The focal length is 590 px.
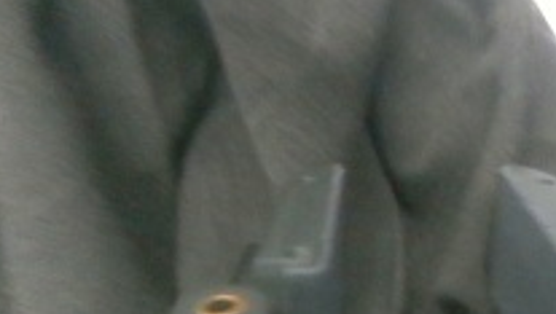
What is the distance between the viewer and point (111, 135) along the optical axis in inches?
5.40

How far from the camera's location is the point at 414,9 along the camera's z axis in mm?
134

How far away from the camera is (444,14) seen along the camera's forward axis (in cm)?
13.1

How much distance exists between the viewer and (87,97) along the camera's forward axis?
139mm

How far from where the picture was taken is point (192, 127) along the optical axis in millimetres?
143

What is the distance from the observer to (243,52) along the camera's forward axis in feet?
0.406

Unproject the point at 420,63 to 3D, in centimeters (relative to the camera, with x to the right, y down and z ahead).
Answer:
(3.2, -2.1, 13.0)

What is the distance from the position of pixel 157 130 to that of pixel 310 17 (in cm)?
4.4

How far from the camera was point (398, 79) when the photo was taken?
13.1cm

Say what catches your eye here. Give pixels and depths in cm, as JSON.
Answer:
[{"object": "cloth", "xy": [71, 52], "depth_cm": 14.1}]

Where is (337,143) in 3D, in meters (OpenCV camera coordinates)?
(0.012, -0.003, 0.119)

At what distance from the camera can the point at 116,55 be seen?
0.141 meters

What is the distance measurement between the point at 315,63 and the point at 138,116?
0.144ft

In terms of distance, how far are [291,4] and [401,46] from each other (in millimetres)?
28
